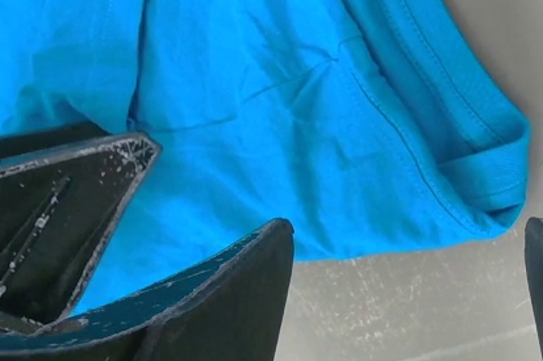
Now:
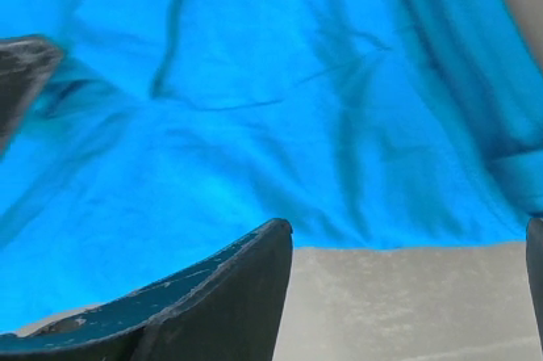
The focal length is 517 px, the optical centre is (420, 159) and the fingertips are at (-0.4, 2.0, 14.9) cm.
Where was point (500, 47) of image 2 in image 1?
[445, 52]
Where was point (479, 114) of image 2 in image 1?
[429, 118]
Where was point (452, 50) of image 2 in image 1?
[398, 57]
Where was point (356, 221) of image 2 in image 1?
[318, 232]
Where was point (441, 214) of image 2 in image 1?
[400, 219]
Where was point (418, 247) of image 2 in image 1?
[381, 254]
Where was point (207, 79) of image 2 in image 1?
[161, 100]
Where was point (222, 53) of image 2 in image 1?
[175, 74]
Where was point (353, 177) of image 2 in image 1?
[310, 189]
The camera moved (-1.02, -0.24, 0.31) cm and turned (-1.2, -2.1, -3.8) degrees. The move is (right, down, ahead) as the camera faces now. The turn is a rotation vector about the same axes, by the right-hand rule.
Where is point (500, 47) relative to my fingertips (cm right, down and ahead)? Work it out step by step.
Same point in image 1: (445, 52)
Lens distortion: small
Corrected for the turn = (445, 52) rotated by (1.2, 2.1, 3.8) degrees = (472, 43)
Shift in x = 472 - 500 = -28 px
Pixels from centre = 472 - 420 = 52 px
Depth = (focal length * move right - pixels from centre * move ahead) / shift = (517 * (-1.02) - 52 * 0.31) / (-28) = (-527.34 - 16.12) / (-28) = -543.46 / (-28) = 19.4 cm
Right of the camera = (x - centre x) * depth / focal length = (500 - 420) * 19.4 / 517 = 3.0 cm
Down from the camera = (y - centre y) * depth / focal length = (47 - 159) * 19.4 / 517 = -4.2 cm
Offset = (right, down, depth) - fingertips = (3.0, -4.2, 19.4) - (-0.4, 2.0, 14.9) = (3.4, -6.2, 4.5) cm
Between the fingers? no
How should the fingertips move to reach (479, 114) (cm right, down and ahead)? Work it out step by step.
Same point in image 1: (429, 118)
Lens distortion: small
Corrected for the turn = (429, 118) rotated by (1.2, 2.1, 3.8) degrees = (451, 108)
Shift in x = 451 - 479 = -28 px
Pixels from centre = 451 - 420 = 31 px
Depth = (focal length * move right - pixels from centre * move ahead) / shift = (517 * (-1.02) - 31 * 0.31) / (-28) = (-527.34 - 9.61) / (-28) = -536.95 / (-28) = 19.2 cm
Right of the camera = (x - centre x) * depth / focal length = (479 - 420) * 19.2 / 517 = 2.2 cm
Down from the camera = (y - centre y) * depth / focal length = (114 - 159) * 19.2 / 517 = -1.7 cm
Offset = (right, down, depth) - fingertips = (2.2, -1.7, 19.2) - (-0.4, 2.0, 14.9) = (2.6, -3.7, 4.3) cm
Between the fingers? no
